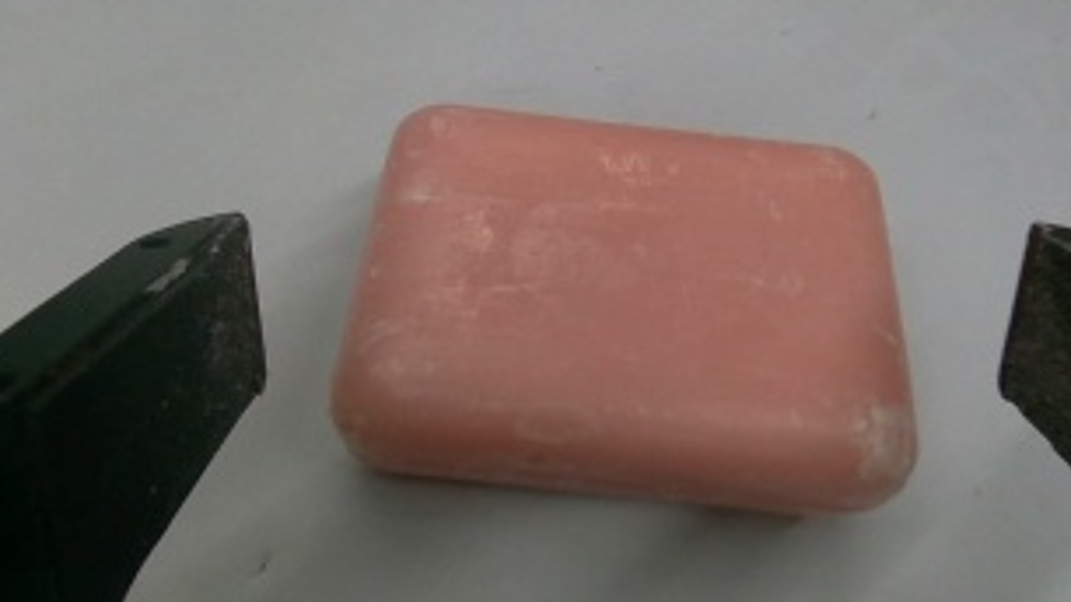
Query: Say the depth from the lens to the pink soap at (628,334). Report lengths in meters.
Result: 0.098
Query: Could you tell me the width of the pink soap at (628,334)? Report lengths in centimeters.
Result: 5.2
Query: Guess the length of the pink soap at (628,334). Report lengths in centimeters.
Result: 7.3
